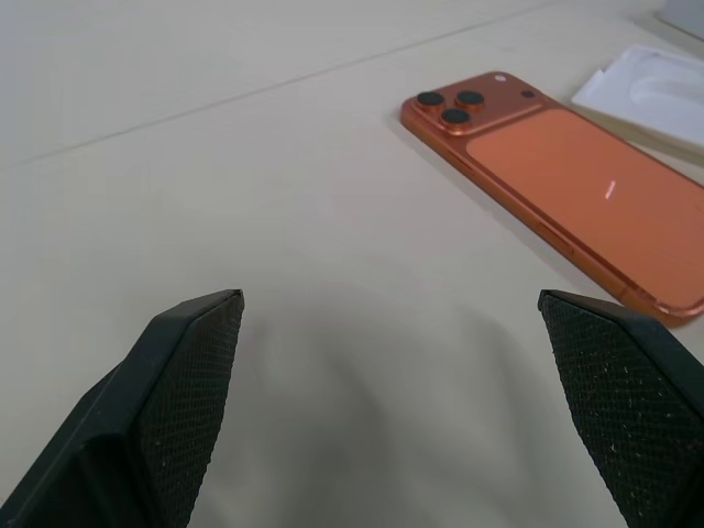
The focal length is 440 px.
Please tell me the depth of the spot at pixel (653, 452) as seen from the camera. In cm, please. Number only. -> 6
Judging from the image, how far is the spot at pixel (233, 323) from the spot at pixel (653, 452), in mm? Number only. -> 80
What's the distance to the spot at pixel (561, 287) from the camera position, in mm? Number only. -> 153
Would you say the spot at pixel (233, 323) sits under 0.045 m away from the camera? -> No
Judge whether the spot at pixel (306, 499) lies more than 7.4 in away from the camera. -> No
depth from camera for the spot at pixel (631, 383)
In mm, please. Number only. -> 68
